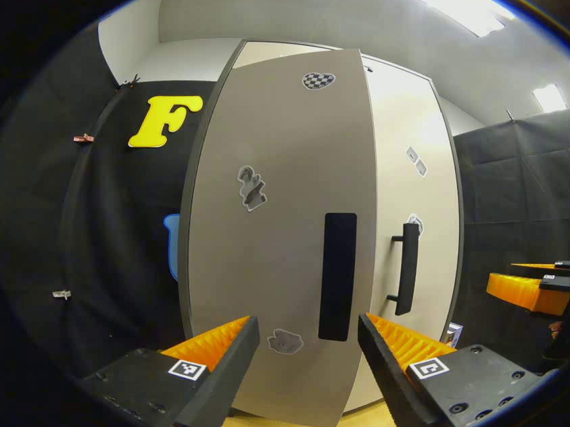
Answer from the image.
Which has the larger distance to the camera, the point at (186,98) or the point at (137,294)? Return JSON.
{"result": "point at (186,98)"}
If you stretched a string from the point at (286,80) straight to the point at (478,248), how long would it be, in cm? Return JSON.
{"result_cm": 141.3}
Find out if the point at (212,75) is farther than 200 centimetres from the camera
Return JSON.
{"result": false}
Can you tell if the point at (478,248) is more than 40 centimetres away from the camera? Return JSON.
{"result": true}
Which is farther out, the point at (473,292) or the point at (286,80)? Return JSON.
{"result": "point at (473,292)"}
